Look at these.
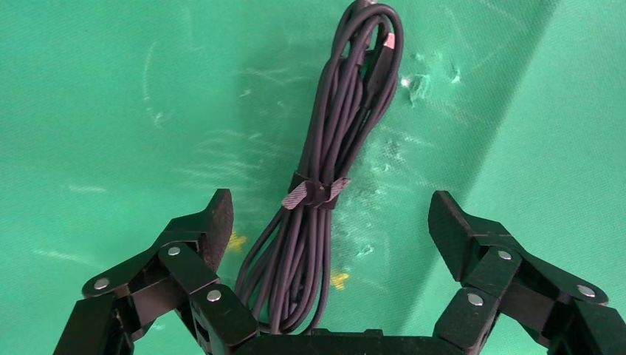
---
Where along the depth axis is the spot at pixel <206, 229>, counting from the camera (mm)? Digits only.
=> 121
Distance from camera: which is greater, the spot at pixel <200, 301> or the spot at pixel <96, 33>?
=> spot at pixel <96, 33>
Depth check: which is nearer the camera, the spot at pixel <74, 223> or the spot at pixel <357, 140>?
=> spot at pixel <357, 140>
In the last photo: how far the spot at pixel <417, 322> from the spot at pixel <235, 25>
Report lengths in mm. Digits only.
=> 191
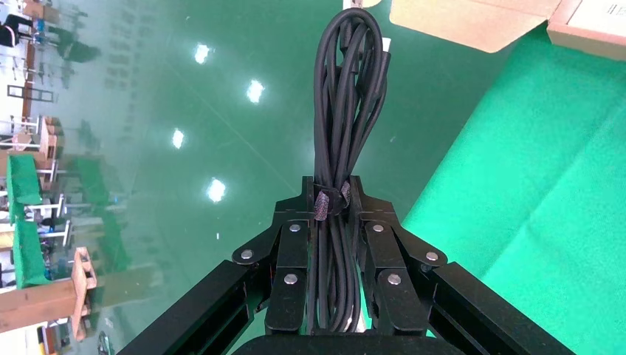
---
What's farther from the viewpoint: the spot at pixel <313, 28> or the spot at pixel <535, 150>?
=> spot at pixel <313, 28>
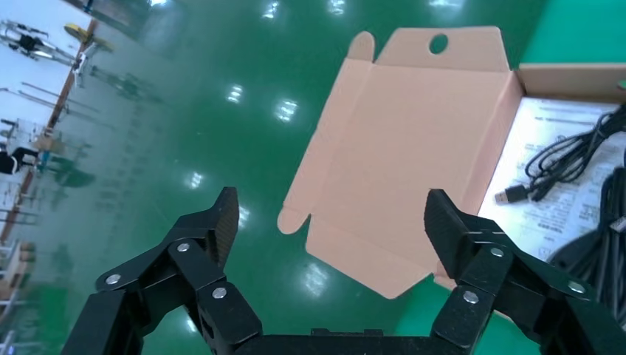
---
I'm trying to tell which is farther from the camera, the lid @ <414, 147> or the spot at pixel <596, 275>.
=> lid @ <414, 147>
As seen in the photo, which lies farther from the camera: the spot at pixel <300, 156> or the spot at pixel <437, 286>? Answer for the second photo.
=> spot at pixel <300, 156>
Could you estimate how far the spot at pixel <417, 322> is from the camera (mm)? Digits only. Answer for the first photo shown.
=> 190
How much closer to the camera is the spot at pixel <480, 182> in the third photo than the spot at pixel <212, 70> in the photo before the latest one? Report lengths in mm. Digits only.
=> 319
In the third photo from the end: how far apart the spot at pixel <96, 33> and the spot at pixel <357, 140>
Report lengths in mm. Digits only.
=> 137
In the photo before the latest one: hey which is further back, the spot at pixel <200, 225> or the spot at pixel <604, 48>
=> spot at pixel <200, 225>
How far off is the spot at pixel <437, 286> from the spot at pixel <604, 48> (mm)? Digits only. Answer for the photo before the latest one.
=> 337
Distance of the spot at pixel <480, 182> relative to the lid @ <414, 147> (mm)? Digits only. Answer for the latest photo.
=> 85
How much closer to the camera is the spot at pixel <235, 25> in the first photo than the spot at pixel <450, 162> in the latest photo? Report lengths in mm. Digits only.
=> 210
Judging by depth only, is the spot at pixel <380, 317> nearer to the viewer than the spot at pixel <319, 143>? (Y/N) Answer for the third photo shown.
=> Y.
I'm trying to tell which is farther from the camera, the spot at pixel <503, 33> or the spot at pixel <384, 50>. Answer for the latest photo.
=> spot at pixel <384, 50>
